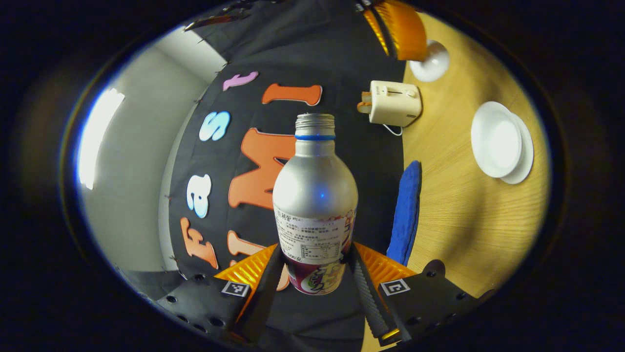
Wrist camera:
Depth estimate for the spot at pixel (337,99), please. In cm, please.

approx. 54 cm

please estimate depth for the spot at pixel (368,204)
In cm, please.

approx. 44 cm

So how far is the spot at pixel (279,83) from the spot at pixel (368,204)? In cm, please.

approx. 68 cm

Report the depth value at the spot at pixel (279,83). In cm, please.

approx. 59 cm

How far off is the spot at pixel (271,167) from whoever took this picture? In cm, please.

approx. 50 cm

Where along the depth axis is the spot at pixel (369,149), counting from the camera? In cm, please.

approx. 50 cm

Under 30 cm from the camera, the spot at pixel (239,190)?

no

Measure the spot at pixel (271,167) to the spot at pixel (235,134), straight line. In cm, please.

approx. 26 cm

